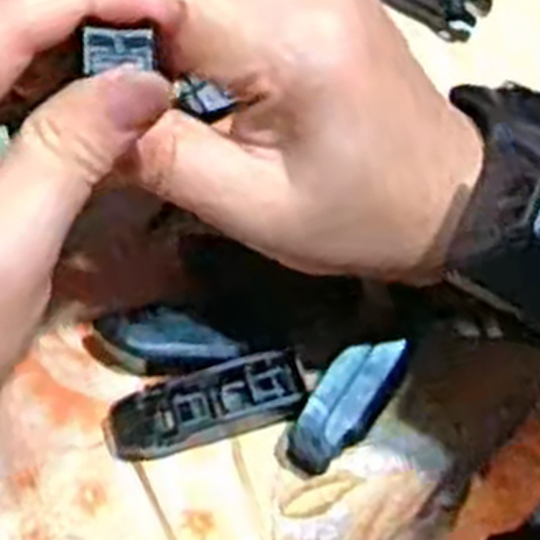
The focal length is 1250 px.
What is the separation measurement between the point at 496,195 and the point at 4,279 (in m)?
0.106

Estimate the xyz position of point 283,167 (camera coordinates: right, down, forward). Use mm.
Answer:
(3, -24, 290)

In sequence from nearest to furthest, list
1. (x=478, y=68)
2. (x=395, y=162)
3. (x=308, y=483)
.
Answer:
(x=395, y=162) < (x=308, y=483) < (x=478, y=68)

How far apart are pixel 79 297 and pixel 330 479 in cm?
9.3

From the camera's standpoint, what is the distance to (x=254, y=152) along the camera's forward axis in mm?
292

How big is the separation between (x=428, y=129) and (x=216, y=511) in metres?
0.127

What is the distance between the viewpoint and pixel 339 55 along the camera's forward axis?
27.6cm

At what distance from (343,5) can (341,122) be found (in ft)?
0.086

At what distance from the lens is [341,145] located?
0.282 metres

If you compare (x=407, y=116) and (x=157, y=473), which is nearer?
(x=407, y=116)

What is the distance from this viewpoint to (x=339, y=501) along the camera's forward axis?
0.357 metres

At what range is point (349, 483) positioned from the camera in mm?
359

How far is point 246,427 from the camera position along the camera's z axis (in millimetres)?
363

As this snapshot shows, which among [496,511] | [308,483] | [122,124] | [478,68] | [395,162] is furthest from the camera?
[496,511]

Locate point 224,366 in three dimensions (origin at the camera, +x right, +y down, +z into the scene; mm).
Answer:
(-13, 28, 358)

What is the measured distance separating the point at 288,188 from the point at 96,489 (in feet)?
0.369

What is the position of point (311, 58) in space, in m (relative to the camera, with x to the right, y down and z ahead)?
(0.009, -0.047, 0.274)

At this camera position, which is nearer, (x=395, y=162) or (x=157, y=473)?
(x=395, y=162)

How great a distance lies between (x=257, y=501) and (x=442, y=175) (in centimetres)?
11.4

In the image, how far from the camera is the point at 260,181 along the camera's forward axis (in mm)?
290

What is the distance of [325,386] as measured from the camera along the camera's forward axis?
0.350m

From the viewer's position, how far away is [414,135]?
0.292m

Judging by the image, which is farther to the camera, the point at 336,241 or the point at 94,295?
the point at 94,295
